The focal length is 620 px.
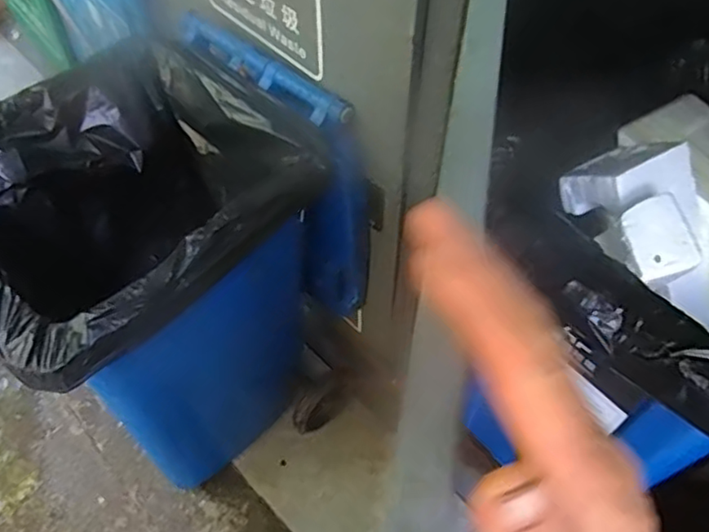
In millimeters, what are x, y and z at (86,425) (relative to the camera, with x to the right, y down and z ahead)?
(-651, 386, 1442)

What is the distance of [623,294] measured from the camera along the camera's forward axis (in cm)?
67.7

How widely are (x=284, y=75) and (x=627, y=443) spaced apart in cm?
70.2

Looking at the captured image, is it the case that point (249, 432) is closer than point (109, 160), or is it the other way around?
point (109, 160)

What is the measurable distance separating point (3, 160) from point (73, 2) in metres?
1.013

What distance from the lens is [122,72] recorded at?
0.986 m

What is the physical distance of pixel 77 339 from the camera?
664 mm

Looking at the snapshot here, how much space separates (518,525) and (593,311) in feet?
1.839

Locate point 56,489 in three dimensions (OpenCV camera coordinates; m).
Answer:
(-0.690, 0.518, 1.367)

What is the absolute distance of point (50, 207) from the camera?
0.972 m

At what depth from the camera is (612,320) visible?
67.5cm

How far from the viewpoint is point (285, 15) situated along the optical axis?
2.917ft

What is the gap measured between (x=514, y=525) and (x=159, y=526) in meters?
1.344

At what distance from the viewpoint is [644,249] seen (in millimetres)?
698

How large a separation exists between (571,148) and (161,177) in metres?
0.683

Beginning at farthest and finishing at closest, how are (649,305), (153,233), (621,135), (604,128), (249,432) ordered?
(249,432), (153,233), (604,128), (621,135), (649,305)

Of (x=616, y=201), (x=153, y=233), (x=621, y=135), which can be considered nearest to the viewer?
(x=616, y=201)

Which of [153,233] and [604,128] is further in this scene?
[153,233]

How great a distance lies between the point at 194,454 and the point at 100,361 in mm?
681

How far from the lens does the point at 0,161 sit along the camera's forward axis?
89.1cm

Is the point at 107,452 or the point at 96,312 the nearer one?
the point at 96,312

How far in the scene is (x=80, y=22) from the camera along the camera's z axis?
5.724ft

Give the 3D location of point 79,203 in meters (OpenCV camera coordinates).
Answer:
(-0.464, -0.105, 1.012)
